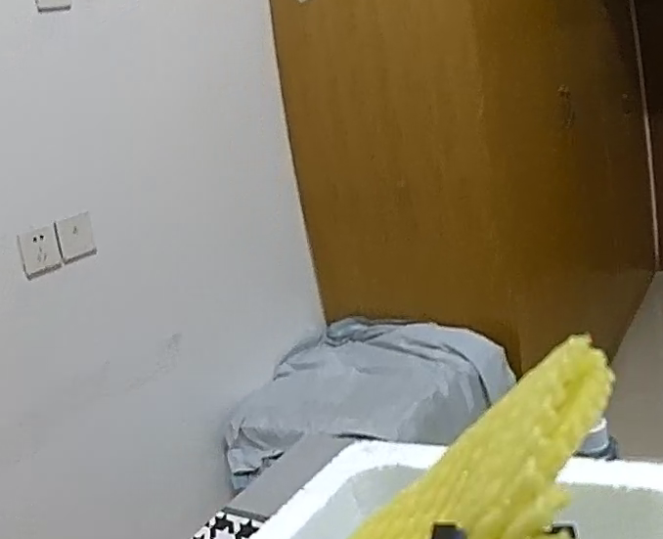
The depth of the spot at pixel <128, 348> is 1.24 meters.
The estimated depth of the spot at pixel <371, 52> from the camera is 1.47 meters.
Weighing the spot at pixel <119, 144> against the spot at pixel <12, 458> for camera distance, the nearer is the spot at pixel <12, 458>.
Looking through the camera, the spot at pixel <246, 405> is about 1.45 meters away.
The distance of the spot at pixel <502, 150> from the spot at pixel <12, 458> is about 1.28 meters.
Relative to the camera, the spot at pixel <502, 150> sits at a depth of 1.42 meters.
Measured from the camera, the spot at pixel <418, 8> is 1.36 meters away.
